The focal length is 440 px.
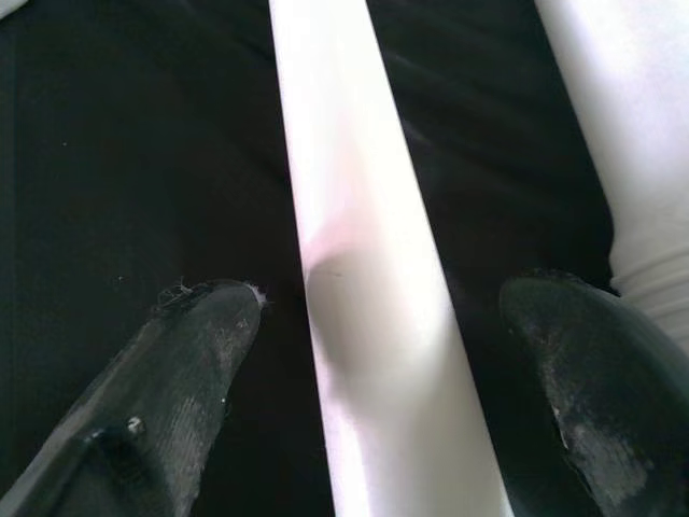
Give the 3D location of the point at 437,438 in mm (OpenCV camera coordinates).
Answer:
(20, 41, 95)

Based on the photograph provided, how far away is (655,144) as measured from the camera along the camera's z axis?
11.9 centimetres

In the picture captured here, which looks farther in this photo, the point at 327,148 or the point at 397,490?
the point at 327,148

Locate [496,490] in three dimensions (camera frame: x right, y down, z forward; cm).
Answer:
(3.4, 5.2, 9.5)

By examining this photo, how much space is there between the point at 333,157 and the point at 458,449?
0.086 m

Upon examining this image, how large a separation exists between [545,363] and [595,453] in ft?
0.057

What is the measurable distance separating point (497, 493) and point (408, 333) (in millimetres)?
40

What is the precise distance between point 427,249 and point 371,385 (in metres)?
0.042

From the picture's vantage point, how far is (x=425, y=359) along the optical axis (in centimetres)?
10.3

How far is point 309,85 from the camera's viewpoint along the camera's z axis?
0.148m

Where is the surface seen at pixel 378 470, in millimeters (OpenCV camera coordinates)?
(7, 47, 94)

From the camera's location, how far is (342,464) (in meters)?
0.099

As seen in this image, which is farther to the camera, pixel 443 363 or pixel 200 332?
pixel 443 363

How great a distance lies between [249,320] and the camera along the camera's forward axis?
95 mm

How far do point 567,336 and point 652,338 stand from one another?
14 millimetres

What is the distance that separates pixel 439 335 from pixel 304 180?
6.2 cm

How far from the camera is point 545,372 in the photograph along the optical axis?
80mm

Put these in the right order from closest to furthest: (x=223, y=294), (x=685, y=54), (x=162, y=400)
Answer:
(x=162, y=400) → (x=223, y=294) → (x=685, y=54)

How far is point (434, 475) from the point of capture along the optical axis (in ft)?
0.301

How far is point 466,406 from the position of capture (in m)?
0.101

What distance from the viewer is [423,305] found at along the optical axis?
11.1 cm

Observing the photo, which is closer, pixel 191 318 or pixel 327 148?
pixel 191 318

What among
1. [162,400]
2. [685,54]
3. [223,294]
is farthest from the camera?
[685,54]
